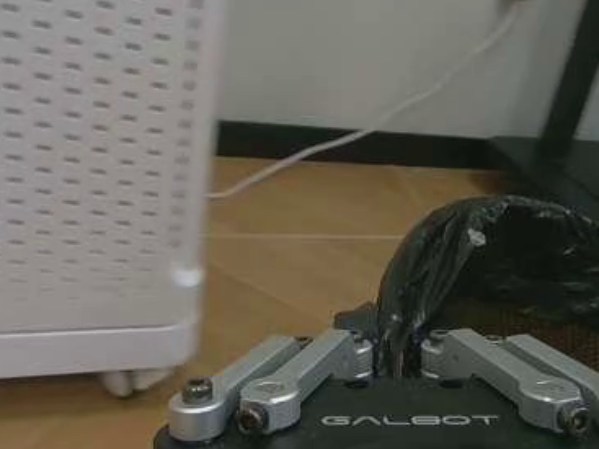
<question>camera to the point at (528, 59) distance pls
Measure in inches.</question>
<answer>42.0</answer>
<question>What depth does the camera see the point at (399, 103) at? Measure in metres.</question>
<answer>1.057</answer>
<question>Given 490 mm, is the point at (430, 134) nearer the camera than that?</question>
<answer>nope</answer>
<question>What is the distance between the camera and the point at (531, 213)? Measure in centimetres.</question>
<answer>24.4</answer>
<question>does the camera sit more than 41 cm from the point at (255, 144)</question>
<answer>yep</answer>
